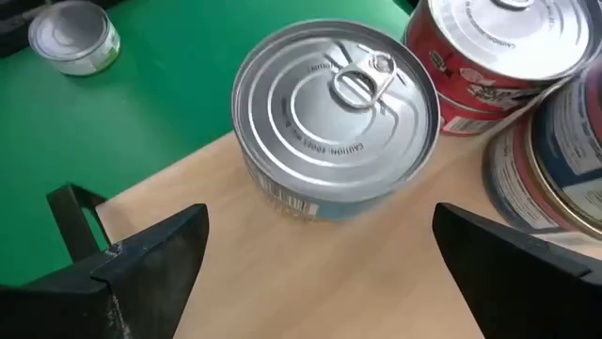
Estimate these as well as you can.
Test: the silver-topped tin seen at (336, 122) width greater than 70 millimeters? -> yes
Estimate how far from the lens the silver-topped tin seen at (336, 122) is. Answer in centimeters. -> around 12.5 centimeters
